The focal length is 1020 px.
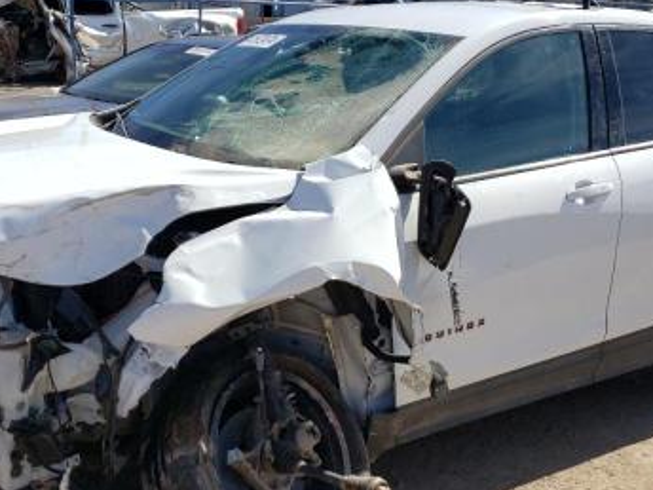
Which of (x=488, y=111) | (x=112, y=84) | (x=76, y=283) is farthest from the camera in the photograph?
(x=112, y=84)

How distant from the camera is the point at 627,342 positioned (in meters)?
4.35

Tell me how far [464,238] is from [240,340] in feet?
2.99

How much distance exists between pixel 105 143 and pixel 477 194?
137 cm

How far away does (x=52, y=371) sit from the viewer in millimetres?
2961

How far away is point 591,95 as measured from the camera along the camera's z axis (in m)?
4.20

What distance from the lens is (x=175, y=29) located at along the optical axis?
1829cm

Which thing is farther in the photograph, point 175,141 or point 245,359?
point 175,141

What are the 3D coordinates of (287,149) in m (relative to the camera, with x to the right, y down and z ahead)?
(-0.14, -0.33, 3.60)

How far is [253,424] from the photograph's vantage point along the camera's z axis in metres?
3.26

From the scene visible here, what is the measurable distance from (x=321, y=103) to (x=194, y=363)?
1172mm

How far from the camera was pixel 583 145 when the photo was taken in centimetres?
413

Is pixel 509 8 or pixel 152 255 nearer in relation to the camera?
pixel 152 255

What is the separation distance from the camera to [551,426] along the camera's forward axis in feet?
15.6

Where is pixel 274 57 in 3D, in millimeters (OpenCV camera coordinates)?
(-213, -766, 4255)

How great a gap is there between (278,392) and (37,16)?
16200 mm

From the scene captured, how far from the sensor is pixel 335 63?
4.04m

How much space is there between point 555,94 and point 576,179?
368mm

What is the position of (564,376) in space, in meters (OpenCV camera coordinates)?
(0.99, 0.54, 4.15)

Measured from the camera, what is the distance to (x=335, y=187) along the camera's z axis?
10.6 ft

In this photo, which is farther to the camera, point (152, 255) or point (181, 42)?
point (181, 42)

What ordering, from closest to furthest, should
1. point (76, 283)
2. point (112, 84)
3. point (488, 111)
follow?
point (76, 283)
point (488, 111)
point (112, 84)

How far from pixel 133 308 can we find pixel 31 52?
53.7 feet
